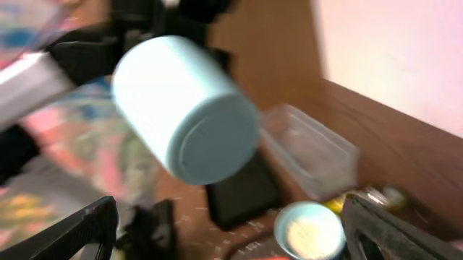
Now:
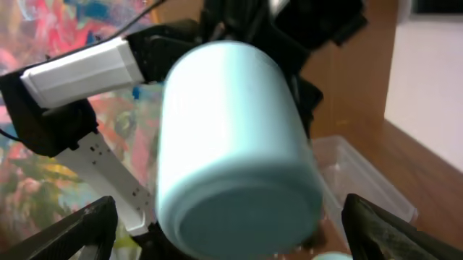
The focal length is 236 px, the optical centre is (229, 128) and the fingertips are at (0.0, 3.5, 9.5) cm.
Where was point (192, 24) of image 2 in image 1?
[100, 26]
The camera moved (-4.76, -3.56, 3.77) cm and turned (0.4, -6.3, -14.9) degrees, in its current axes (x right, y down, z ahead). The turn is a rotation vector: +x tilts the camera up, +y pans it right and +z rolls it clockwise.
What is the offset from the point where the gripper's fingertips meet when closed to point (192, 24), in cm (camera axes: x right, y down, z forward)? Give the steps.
Same point in image 1: (100, 26)
Lens distortion: small
With the camera's turn undone = (100, 26) rotated by (-0.4, 6.3, 14.9) degrees = (160, 7)
Parallax in x = 160 - 192 = -32 px
Pixels from centre = 160 - 229 = -69 px
Depth = (focal length · move right - pixels from centre · move ahead) / parallax = (236 · (-4.76) - (-69) · 3.77) / (-32) = (-1123.36 - (-260.13)) / (-32) = -863.23 / (-32) = 27.0 cm
Right of the camera ≈ -4.3 cm
Down from the camera ≈ -12.0 cm
Offset = (right, down, depth) - fingertips = (-4.3, -12.0, 27.0) - (0.0, 3.5, 9.5) = (-4.3, -15.5, 17.5) cm
Between the fingers? no
